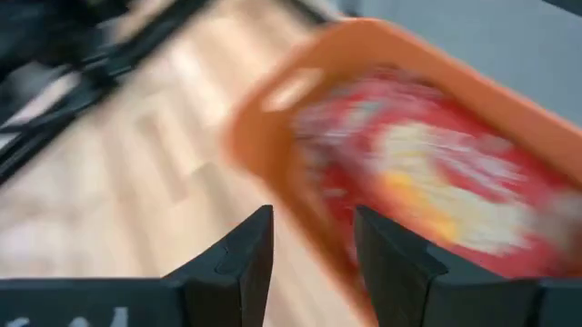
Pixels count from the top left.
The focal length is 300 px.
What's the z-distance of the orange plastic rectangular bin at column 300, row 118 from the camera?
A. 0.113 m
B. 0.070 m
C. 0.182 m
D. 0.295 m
D. 0.295 m
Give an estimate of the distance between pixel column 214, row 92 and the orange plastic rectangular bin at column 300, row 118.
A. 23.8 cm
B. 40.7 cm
A. 23.8 cm
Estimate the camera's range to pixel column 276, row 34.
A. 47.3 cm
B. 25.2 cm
A. 47.3 cm
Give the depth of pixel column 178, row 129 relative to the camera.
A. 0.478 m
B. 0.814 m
A. 0.478 m
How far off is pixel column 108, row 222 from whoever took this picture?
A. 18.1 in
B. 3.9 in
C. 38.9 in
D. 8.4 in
A. 18.1 in
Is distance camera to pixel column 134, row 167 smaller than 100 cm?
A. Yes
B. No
A. Yes
